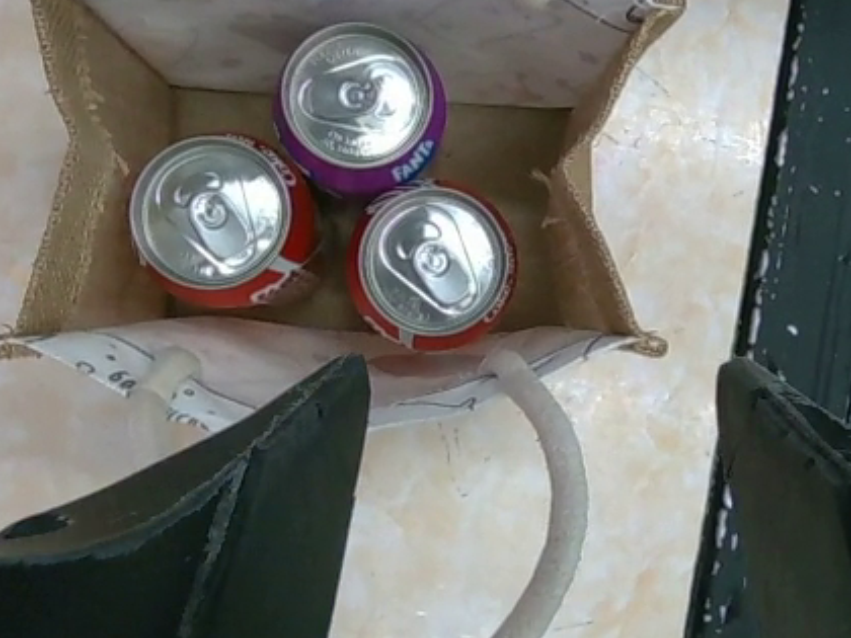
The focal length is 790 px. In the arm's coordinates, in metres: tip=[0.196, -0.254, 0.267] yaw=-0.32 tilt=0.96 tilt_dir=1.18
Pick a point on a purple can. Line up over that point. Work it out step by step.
Purple can: at (359, 110)
Spot straight below the gripper: (518, 369)
Offset right in the image ≈ -0.056 m
Offset up in the image ≈ 0.092 m
Image right, in the arm's axes = (cos(yaw), sin(yaw)) = (cos(-0.32), sin(-0.32)) = (0.949, -0.315)
Image up, in the arm's axes = (-sin(yaw), cos(yaw)) = (0.315, 0.949)
Move = offset right * image right + offset up * image up = -0.056 * (0.949, -0.315) + 0.092 * (0.315, 0.949) = (-0.024, 0.105) m
Target = tip + move = (0.196, -0.254) + (-0.024, 0.105) = (0.172, -0.149) m
Distance to move = sqrt((-0.024)^2 + 0.105^2) = 0.108 m
Lined up before moving (within 0.02 m)? 0.108 >= 0.02, so no
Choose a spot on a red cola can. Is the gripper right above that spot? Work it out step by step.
Red cola can: at (219, 207)
Spot straight below the gripper: (518, 369)
Offset right in the image ≈ -0.103 m
Offset up in the image ≈ 0.056 m
Image right, in the arm's axes = (cos(yaw), sin(yaw)) = (cos(-0.32), sin(-0.32)) = (0.949, -0.315)
Image up, in the arm's axes = (-sin(yaw), cos(yaw)) = (0.315, 0.949)
Move = offset right * image right + offset up * image up = -0.103 * (0.949, -0.315) + 0.056 * (0.315, 0.949) = (-0.080, 0.086) m
Target = tip + move = (0.196, -0.254) + (-0.080, 0.086) = (0.116, -0.168) m
Distance to move = sqrt((-0.080)^2 + 0.086^2) = 0.117 m
Lined up (within 0.02 m)? 0.117 >= 0.02, so no
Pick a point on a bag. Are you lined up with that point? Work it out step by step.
Bag: at (171, 33)
Spot straight below the gripper: (518, 369)
Offset right in the image ≈ -0.132 m
Offset up in the image ≈ 0.129 m
Image right, in the arm's axes = (cos(yaw), sin(yaw)) = (cos(-0.32), sin(-0.32)) = (0.949, -0.315)
Image up, in the arm's axes = (-sin(yaw), cos(yaw)) = (0.315, 0.949)
Move = offset right * image right + offset up * image up = -0.132 * (0.949, -0.315) + 0.129 * (0.315, 0.949) = (-0.085, 0.164) m
Target = tip + move = (0.196, -0.254) + (-0.085, 0.164) = (0.111, -0.090) m
Distance to move = sqrt((-0.085)^2 + 0.164^2) = 0.185 m
Lined up (within 0.02 m)? 0.185 >= 0.02, so no
